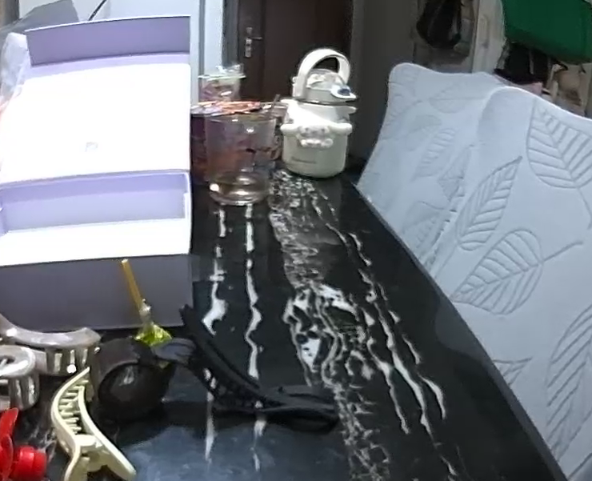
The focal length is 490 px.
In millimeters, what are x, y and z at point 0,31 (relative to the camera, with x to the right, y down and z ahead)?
(-470, -385, 672)

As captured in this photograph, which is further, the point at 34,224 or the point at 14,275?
the point at 34,224

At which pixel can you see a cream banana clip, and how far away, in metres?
[85, 438], 0.215 metres

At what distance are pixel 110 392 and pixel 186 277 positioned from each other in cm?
11.3

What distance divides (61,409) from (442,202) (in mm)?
716

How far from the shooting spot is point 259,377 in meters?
0.306

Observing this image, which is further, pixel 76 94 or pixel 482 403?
pixel 76 94

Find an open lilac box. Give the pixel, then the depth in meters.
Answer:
[69,262], 0.317 meters

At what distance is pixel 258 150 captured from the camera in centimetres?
59.6

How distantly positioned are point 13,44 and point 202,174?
397mm

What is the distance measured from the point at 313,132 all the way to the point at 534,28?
1532mm

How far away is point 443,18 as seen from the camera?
7.001 feet

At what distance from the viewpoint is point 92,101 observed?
22.22 inches

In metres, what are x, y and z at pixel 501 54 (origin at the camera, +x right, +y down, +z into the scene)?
(0.846, -0.811, 1.836)

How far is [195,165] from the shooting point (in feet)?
2.191

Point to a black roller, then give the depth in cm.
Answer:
[133, 382], 25.4 cm

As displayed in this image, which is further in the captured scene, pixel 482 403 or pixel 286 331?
pixel 286 331

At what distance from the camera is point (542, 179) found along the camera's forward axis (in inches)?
19.70

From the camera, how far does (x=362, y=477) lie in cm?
23.5

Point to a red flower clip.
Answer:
(17, 462)

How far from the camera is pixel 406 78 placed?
1063mm

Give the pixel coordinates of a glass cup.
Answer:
(245, 158)
